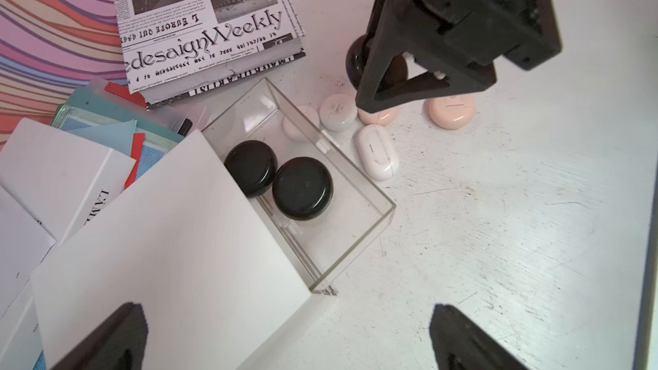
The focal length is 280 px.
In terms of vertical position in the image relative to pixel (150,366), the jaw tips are further up.
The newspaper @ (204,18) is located 43 cm from the end effector's fingertips.
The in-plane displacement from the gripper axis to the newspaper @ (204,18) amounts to 14 cm to the left and 8 cm up.
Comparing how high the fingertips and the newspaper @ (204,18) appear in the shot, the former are lower.
